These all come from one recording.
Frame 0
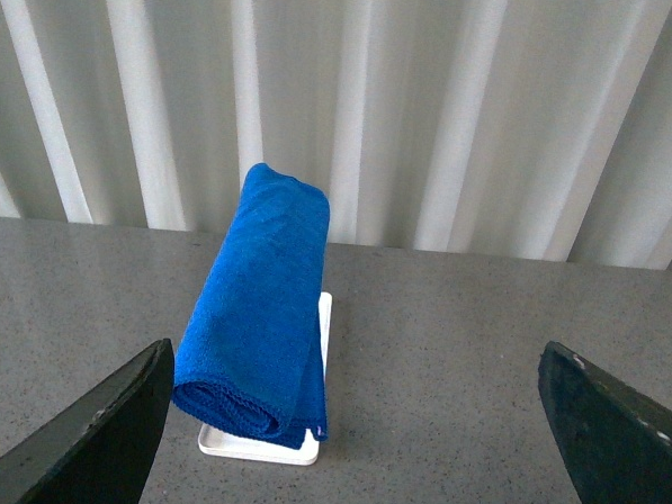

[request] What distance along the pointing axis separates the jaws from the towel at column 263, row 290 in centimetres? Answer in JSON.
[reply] {"answer_cm": 20.2}
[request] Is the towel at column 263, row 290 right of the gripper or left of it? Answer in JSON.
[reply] {"answer": "left"}
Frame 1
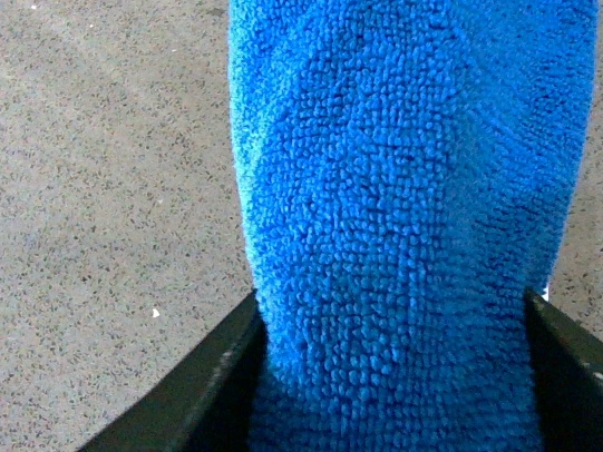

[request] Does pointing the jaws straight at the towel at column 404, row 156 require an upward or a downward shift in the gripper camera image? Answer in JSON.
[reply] {"answer": "up"}
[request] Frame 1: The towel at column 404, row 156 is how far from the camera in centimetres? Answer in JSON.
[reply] {"answer_cm": 7.5}
